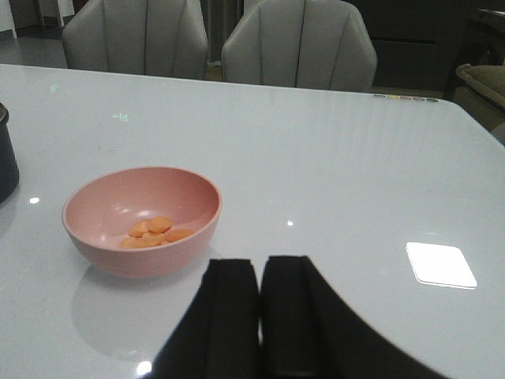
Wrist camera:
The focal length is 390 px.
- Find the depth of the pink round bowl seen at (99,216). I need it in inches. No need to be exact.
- About 15 inches.
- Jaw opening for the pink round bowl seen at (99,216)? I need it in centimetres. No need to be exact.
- About 12 centimetres.
